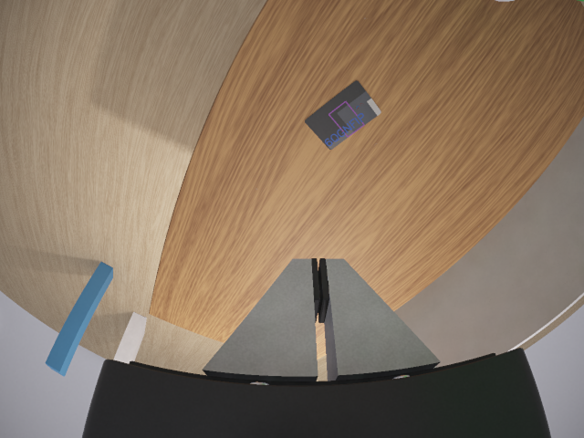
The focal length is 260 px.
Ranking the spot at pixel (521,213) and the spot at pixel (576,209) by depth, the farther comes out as the spot at pixel (521,213).
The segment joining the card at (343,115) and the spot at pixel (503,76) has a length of 25.0 cm.
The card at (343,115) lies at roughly 31.1 cm from the camera.
